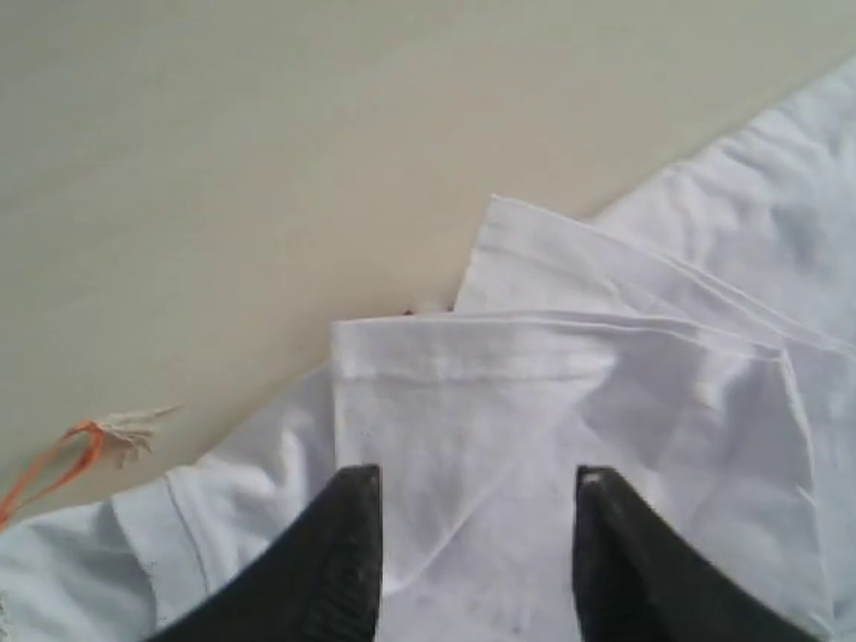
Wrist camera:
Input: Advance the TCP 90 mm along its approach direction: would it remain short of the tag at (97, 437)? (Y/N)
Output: Y
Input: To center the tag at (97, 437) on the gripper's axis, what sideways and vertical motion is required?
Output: left: 141 mm, down: 64 mm
